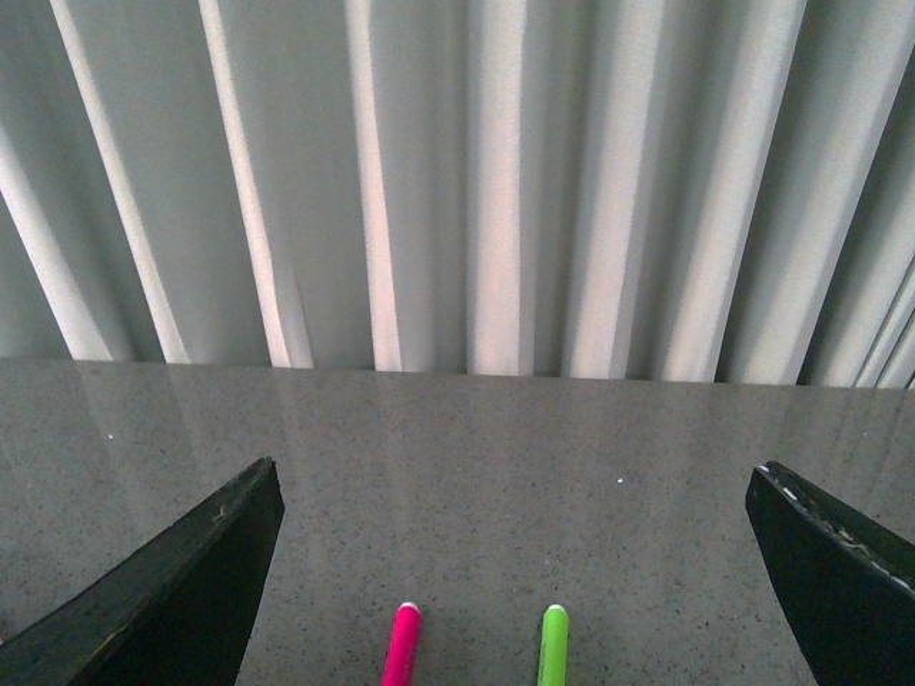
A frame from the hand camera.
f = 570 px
How far away is the green pen from the hand's fingertips?
A: 30.6 cm
B: 17.3 cm
C: 9.8 cm
Answer: A
